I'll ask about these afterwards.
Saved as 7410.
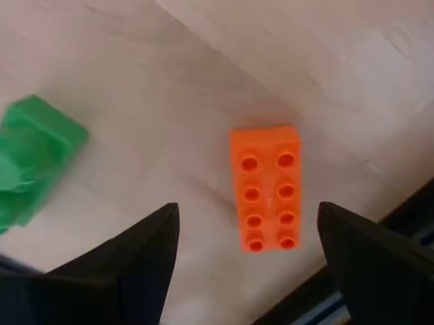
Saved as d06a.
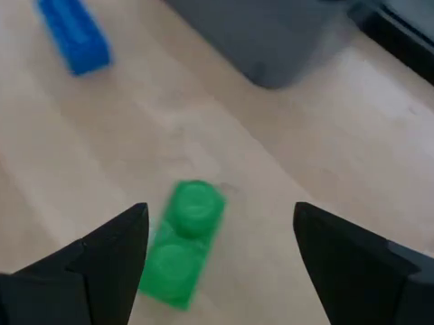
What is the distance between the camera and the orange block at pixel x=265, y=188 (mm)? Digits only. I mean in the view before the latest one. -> 141
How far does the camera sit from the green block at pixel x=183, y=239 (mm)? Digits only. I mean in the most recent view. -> 144
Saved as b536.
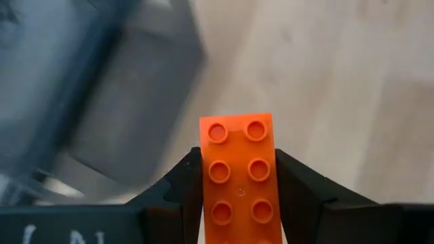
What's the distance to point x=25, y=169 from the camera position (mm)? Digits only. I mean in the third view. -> 185
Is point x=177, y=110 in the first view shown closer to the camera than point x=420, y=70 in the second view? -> yes
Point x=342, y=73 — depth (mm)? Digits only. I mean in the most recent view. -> 203
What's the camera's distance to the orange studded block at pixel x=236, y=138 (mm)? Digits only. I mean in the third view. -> 92
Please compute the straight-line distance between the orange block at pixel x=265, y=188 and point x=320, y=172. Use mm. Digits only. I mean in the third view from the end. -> 38
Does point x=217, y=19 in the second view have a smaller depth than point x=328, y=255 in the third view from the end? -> no
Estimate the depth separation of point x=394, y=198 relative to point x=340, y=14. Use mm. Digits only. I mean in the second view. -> 38
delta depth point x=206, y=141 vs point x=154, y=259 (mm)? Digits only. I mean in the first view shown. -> 75
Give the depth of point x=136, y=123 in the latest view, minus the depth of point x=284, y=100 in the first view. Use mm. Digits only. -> 99
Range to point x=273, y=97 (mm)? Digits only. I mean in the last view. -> 214
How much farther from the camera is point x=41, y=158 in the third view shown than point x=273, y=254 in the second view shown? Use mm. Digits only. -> 38
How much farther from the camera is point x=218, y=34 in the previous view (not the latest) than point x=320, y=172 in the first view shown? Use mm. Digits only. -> 65
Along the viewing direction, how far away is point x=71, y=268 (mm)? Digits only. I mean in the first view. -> 61
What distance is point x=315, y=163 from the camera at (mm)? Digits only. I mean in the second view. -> 208
